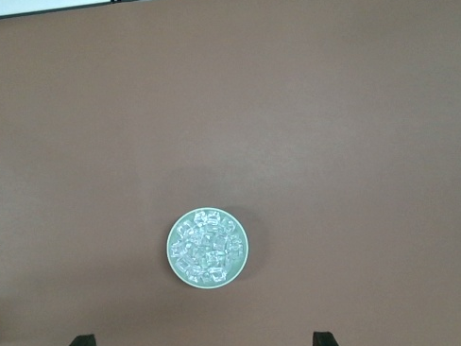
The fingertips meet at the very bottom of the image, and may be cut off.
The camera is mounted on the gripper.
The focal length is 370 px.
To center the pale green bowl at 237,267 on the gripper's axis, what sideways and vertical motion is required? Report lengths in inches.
1.1 inches to the right, 3.6 inches down
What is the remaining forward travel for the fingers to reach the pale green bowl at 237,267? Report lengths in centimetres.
43.9 centimetres
